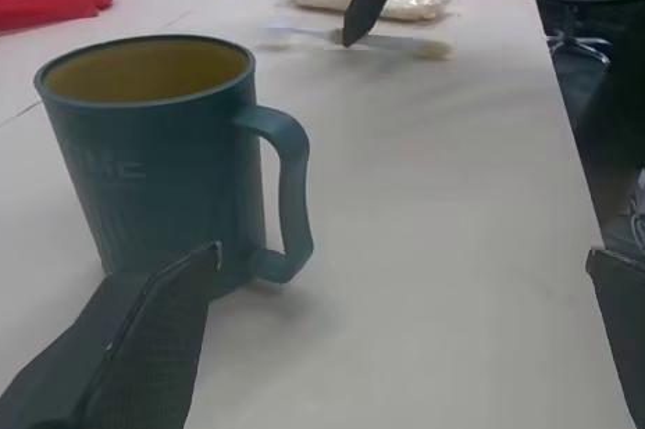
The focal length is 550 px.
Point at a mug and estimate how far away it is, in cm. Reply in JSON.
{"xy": [160, 122], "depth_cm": 18.3}
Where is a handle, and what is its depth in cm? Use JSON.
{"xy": [277, 127], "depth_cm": 19.7}
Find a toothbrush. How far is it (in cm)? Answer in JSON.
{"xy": [419, 47], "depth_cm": 52.9}
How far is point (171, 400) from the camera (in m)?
0.078
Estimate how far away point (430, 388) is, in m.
0.204
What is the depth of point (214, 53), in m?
0.235
